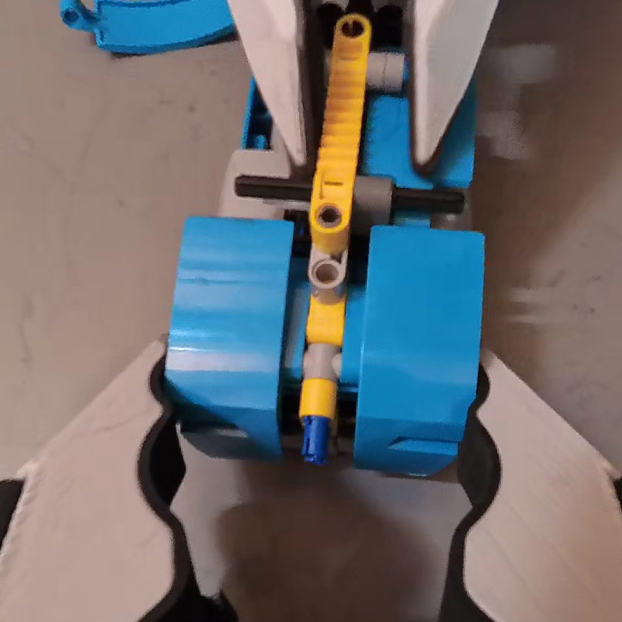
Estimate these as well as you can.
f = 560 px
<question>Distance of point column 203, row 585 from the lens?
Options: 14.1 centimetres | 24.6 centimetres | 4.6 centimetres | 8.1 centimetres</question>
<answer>14.1 centimetres</answer>
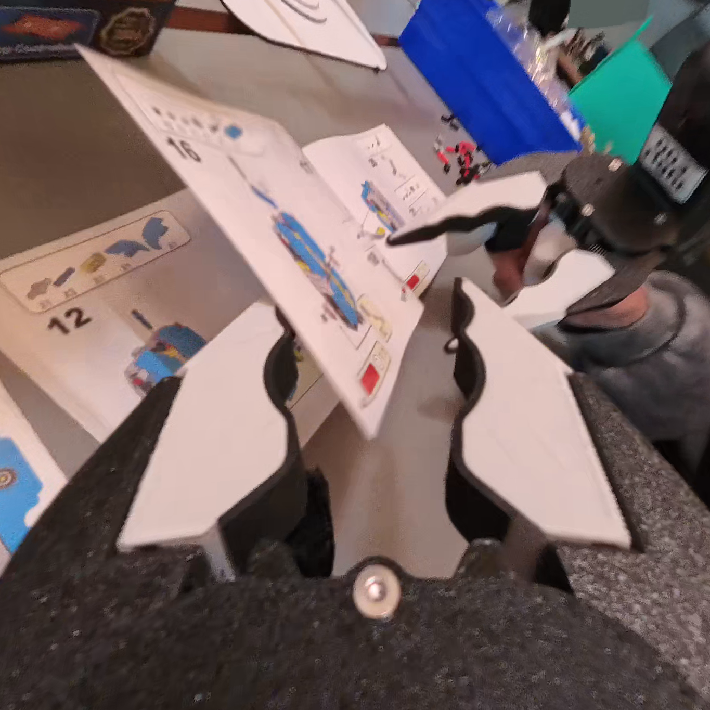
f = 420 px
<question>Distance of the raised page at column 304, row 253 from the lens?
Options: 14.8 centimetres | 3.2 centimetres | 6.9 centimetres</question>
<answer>14.8 centimetres</answer>
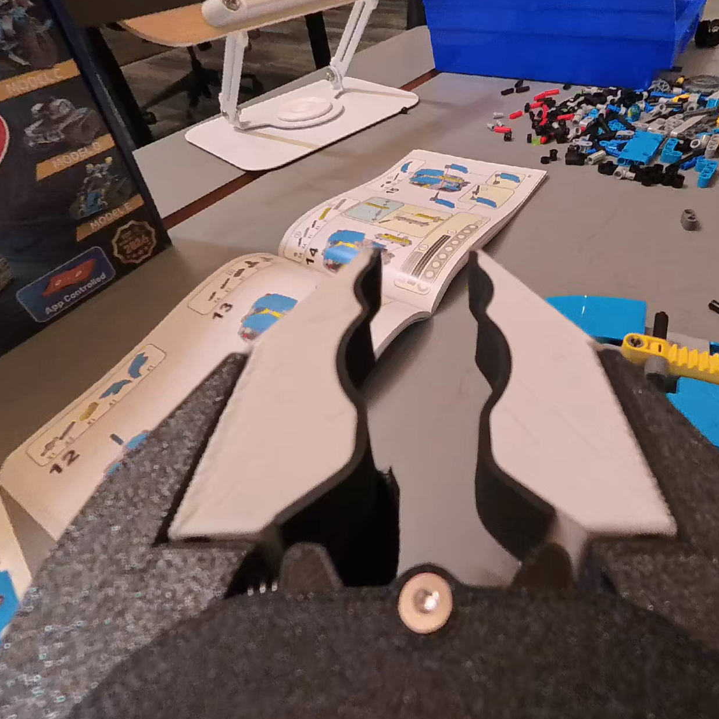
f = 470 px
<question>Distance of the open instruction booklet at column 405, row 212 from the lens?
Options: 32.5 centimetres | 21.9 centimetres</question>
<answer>32.5 centimetres</answer>
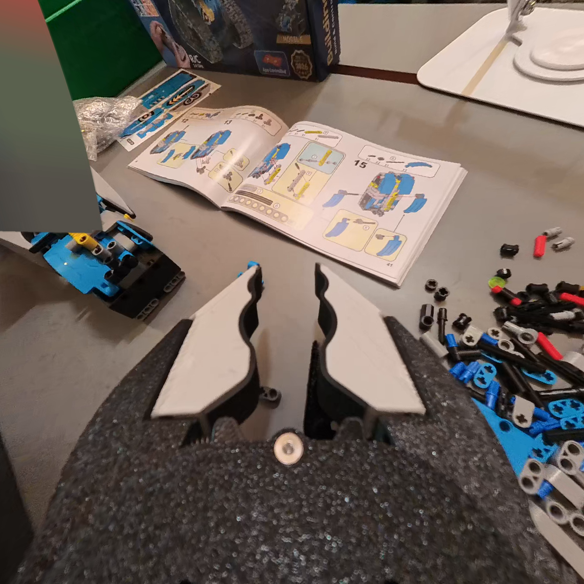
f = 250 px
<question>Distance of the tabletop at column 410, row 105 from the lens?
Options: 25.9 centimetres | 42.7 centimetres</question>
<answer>25.9 centimetres</answer>
